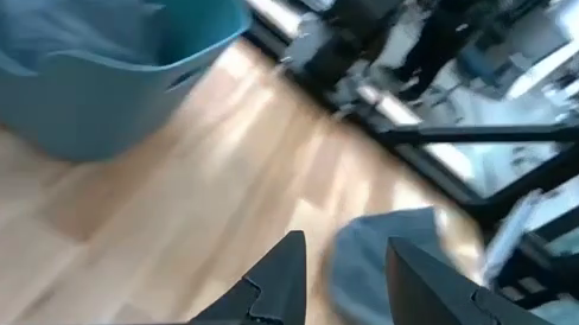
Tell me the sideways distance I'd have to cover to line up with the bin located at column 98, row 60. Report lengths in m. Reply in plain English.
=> It's 0.137 meters to the left.
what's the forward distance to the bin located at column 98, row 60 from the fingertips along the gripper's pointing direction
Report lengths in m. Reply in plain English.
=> 0.126 meters more.
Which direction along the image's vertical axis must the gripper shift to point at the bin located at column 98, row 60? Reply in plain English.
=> That's a move up.
